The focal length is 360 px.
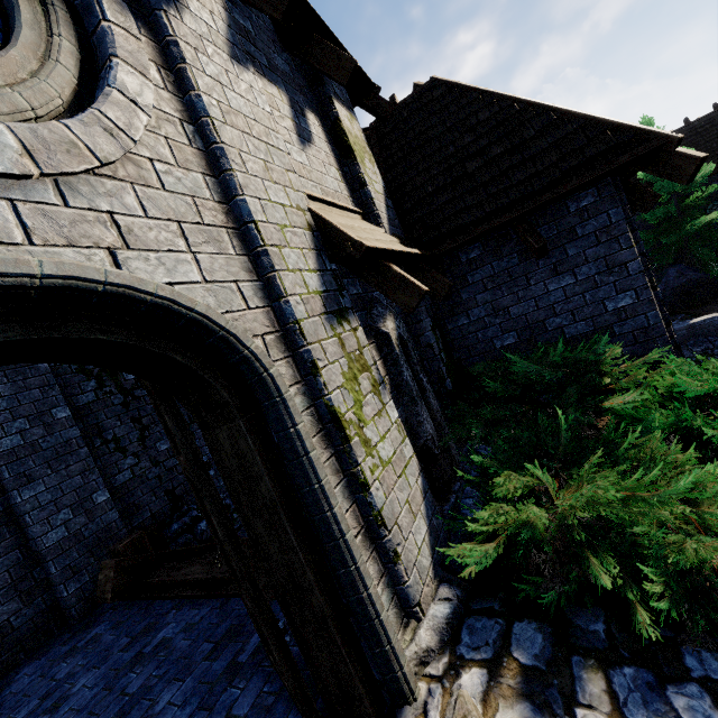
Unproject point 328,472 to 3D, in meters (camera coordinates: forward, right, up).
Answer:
(2.42, -0.21, -0.77)

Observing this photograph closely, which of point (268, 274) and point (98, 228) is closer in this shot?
point (98, 228)

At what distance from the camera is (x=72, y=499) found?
18.0ft

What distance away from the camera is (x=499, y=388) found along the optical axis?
178 inches

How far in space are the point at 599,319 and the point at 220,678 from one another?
19.9 feet

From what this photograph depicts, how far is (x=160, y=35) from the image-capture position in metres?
2.39

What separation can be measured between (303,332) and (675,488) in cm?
258

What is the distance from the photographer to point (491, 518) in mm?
2701

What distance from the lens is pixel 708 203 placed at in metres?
17.8

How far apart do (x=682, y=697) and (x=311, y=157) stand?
5240 millimetres

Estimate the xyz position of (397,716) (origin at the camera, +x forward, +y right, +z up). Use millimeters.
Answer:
(2188, 236, -2177)

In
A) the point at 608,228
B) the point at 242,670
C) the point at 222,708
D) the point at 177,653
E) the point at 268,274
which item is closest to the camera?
the point at 268,274

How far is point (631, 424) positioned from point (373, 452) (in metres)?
2.89

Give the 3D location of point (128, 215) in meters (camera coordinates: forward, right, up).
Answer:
(1.78, -1.14, 0.71)

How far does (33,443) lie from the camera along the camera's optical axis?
5.32 m

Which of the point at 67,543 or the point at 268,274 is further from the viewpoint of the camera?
the point at 67,543

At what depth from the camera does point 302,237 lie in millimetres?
2955

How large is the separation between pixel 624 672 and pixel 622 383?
110 inches

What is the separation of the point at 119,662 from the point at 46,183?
15.6 ft

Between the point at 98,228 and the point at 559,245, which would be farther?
the point at 559,245

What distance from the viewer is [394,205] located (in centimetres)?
621

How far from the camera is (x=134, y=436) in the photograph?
6812 mm

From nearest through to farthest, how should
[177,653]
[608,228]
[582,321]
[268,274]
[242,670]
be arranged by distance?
[268,274] < [242,670] < [177,653] < [608,228] < [582,321]
